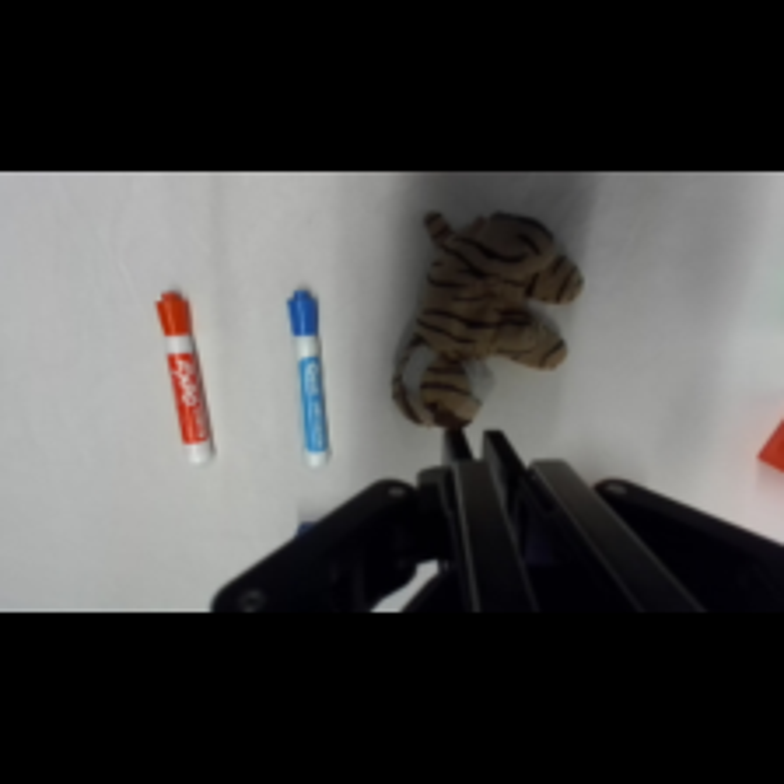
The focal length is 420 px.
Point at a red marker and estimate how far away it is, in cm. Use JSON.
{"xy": [183, 376], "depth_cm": 29.7}
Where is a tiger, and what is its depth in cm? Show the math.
Pixel: (477, 313)
Endpoints: (469, 423), (511, 214)
Span in the image = sqrt((511 - 469)^2 + (423 - 214)^2) = 213 px
Physical span: about 12.0 cm
Distance = focal length * physical span / span in the image = 420 * 12.0 / 213 = 23.7 cm
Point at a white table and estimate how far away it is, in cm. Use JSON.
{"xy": [666, 281], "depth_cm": 27.6}
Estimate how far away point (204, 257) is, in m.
0.287
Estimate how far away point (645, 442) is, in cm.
30.2
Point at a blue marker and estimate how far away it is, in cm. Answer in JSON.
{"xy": [309, 376], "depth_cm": 29.0}
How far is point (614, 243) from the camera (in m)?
0.272
